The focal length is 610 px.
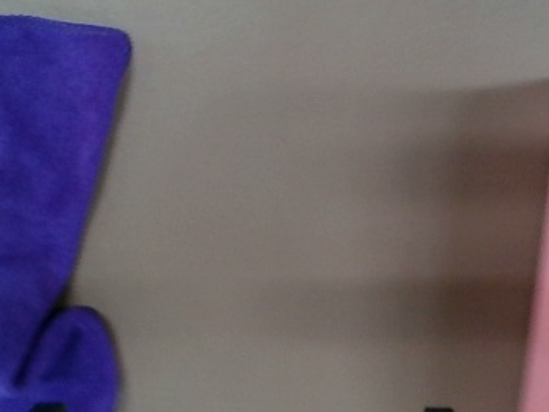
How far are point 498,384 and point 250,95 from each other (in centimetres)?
21.9

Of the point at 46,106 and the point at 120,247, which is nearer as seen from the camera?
the point at 46,106

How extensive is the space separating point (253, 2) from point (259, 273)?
146mm

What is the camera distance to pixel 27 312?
0.33 metres

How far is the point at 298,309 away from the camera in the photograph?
34.6 centimetres

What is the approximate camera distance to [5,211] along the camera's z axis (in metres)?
0.32

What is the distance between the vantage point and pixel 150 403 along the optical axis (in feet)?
1.20

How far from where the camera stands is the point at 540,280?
33.0cm

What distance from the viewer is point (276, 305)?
346mm

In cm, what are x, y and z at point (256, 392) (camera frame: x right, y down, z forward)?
(-1.1, 11.1, 36.0)

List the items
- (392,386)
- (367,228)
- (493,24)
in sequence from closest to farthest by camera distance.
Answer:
(493,24), (367,228), (392,386)

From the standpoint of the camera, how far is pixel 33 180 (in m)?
0.33

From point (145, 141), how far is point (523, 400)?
0.26 metres

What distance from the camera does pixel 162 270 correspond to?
13.56 inches

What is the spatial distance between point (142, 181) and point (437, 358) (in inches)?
7.71

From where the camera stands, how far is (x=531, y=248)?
1.081ft

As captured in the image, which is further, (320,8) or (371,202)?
(371,202)

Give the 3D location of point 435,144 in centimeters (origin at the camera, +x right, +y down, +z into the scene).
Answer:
(8.6, -3.3, 31.8)

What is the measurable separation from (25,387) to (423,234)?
23.3 cm

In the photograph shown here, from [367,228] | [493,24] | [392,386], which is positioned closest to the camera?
[493,24]

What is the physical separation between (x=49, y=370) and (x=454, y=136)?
0.26 meters

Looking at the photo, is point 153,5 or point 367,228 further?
point 367,228

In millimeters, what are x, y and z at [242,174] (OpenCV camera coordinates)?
(-17, -17, 328)
